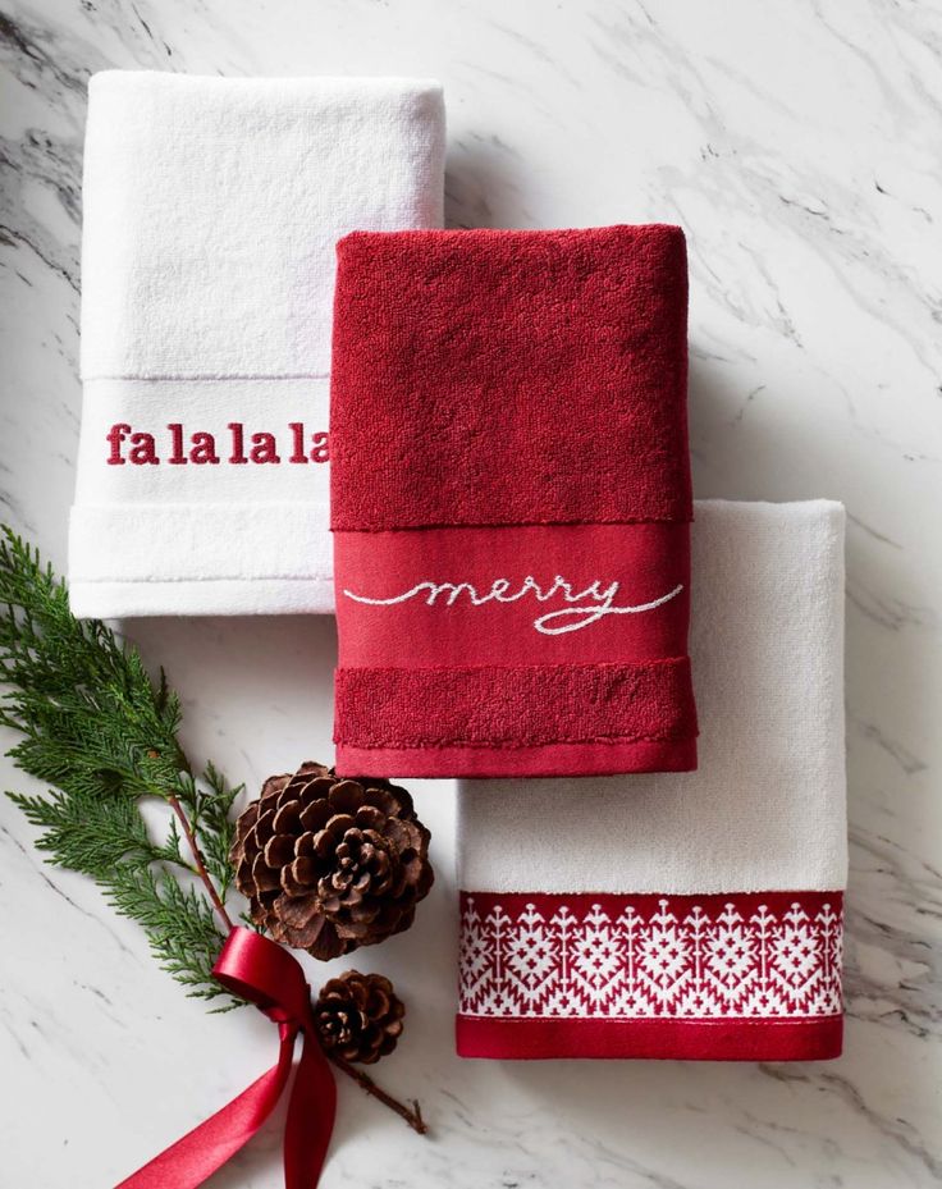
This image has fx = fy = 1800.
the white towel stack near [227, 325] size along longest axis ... 22.0 cm
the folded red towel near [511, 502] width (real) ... 13.5 cm
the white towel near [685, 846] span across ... 15.8 cm
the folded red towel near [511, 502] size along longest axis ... 20.7 cm
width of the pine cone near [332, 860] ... 7.9 cm
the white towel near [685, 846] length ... 24.3 cm
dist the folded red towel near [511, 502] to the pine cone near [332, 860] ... 15.9 cm
